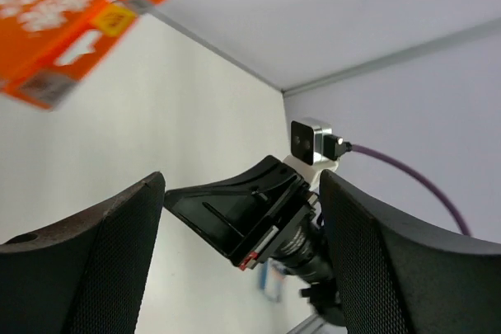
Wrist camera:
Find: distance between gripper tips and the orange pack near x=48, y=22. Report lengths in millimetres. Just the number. 124
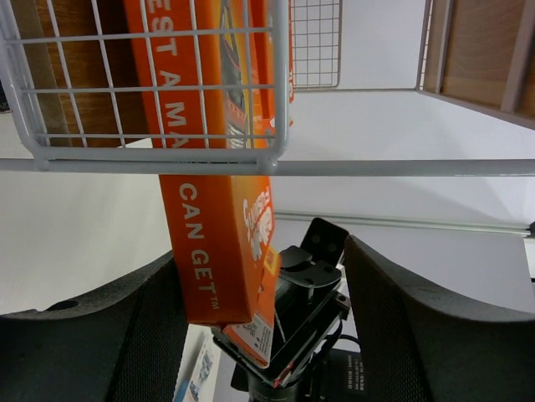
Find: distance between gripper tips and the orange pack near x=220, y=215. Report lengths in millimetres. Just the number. 55
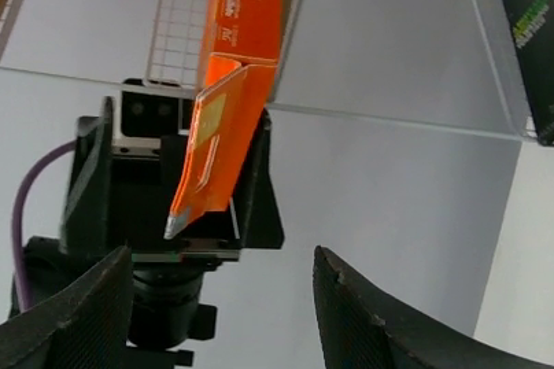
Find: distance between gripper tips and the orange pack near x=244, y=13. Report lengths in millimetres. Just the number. 103
